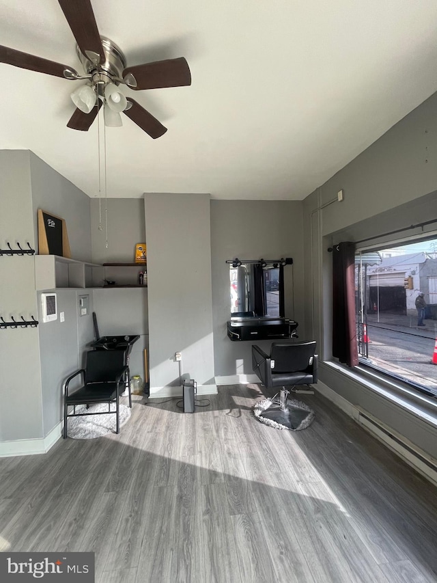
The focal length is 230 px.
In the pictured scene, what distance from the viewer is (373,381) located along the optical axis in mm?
2492

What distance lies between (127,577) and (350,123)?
327 cm

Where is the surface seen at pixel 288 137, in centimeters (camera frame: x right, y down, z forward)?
(61, -134, 202)

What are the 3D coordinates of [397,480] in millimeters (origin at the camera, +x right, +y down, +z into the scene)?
(1346, 1416, 1737)

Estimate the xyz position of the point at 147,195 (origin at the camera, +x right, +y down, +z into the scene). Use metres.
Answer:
(-0.97, -1.30, 3.14)

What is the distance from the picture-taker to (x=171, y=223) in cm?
317

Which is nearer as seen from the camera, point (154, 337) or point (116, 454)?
point (116, 454)

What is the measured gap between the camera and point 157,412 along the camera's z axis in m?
2.79

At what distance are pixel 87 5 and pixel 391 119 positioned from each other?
6.89 ft

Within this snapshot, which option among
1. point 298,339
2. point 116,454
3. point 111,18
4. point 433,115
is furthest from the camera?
point 298,339

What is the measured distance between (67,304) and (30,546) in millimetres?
1944

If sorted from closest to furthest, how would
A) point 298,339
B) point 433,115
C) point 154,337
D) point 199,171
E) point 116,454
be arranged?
point 433,115 < point 116,454 < point 199,171 < point 154,337 < point 298,339

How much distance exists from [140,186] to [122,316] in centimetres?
179

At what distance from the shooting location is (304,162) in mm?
2461

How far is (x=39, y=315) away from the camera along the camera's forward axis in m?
2.12

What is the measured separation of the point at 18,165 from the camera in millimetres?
2072

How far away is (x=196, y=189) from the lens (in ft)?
10.2

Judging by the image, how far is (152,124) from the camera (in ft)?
5.11

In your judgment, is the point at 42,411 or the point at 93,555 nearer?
the point at 93,555

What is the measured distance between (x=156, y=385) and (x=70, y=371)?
1.06m

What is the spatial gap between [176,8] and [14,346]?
2637 mm

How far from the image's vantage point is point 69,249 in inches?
104
